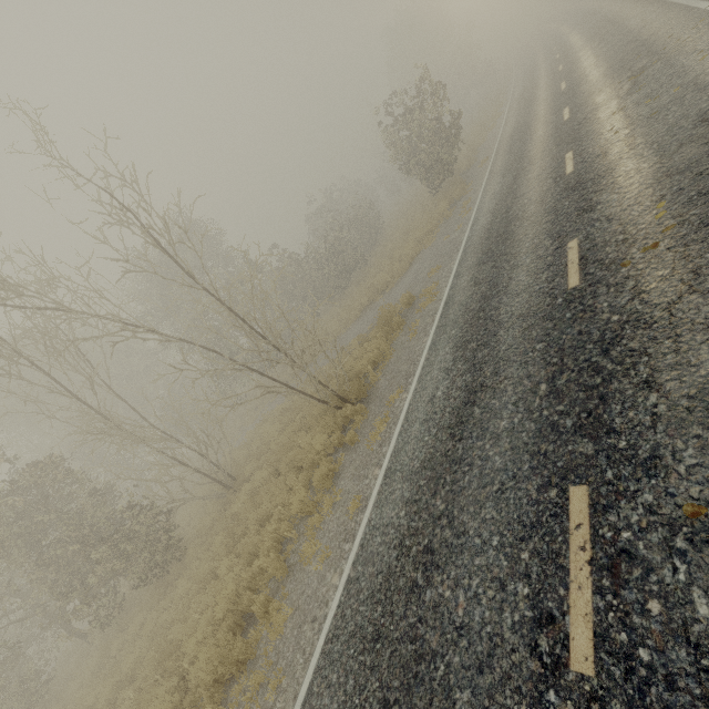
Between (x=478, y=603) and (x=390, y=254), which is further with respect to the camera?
(x=390, y=254)

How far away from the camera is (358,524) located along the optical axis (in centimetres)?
639

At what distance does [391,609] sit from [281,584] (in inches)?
144

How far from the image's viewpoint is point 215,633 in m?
7.29

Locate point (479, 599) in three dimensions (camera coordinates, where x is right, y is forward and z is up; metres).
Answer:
(1.26, 3.58, -2.48)

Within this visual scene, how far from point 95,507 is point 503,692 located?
52.7 ft

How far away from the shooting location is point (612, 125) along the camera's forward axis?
8766mm

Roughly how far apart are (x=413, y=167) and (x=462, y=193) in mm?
3736

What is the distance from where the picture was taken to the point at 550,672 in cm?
277

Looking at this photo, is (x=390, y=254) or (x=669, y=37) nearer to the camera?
(x=669, y=37)

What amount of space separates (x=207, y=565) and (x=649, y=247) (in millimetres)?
12719

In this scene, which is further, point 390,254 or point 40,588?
point 390,254

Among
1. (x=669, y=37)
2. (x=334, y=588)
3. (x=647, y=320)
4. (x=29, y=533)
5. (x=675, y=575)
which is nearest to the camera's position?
(x=675, y=575)

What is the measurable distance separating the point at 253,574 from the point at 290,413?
22.5ft

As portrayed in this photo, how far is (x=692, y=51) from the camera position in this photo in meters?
8.18

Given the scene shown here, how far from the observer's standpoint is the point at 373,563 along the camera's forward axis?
17.0 ft

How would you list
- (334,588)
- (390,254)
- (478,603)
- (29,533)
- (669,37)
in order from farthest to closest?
(390,254) → (29,533) → (669,37) → (334,588) → (478,603)

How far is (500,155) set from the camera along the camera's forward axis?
16.5 metres

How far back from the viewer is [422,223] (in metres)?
20.1

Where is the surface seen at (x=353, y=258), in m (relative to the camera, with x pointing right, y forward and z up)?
(-0.04, 24.97, 6.75)

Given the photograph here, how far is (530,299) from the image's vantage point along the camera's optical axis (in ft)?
21.2
